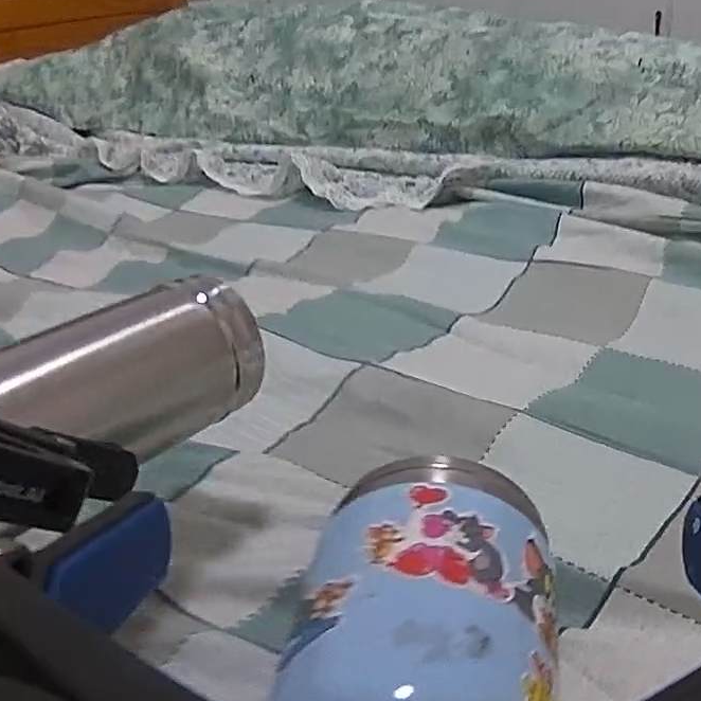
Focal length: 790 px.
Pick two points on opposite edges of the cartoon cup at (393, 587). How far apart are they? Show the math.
True size ≈ 7.4 cm
Opposite edges: (302, 589), (553, 585)
Size in the image = √((553 - 302)² + (589 - 585)²) = 251 px
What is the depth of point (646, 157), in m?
0.708
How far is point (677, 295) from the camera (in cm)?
53.8
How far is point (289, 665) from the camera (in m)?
0.192
